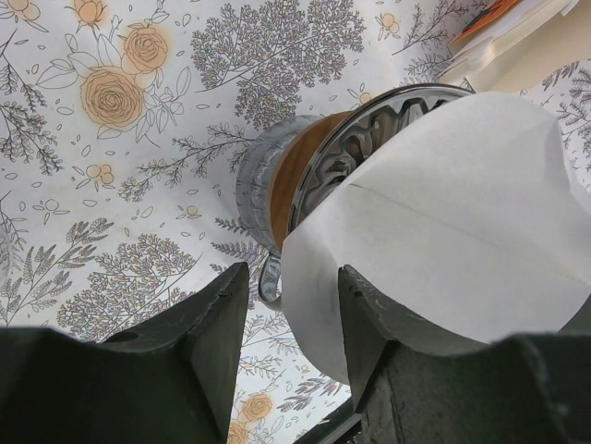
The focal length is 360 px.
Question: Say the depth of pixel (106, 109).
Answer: approx. 0.243 metres

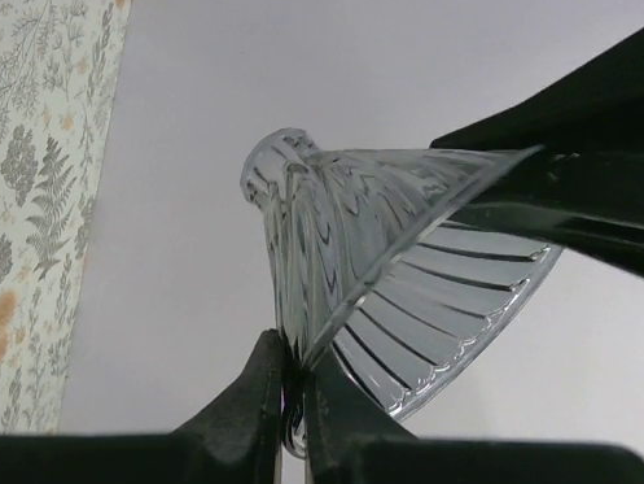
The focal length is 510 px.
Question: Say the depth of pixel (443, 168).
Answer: approx. 0.122 metres

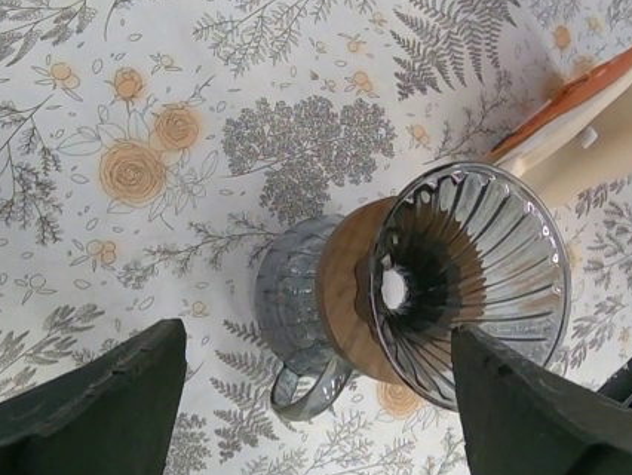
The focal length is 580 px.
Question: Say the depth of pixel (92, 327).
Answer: approx. 0.342 metres

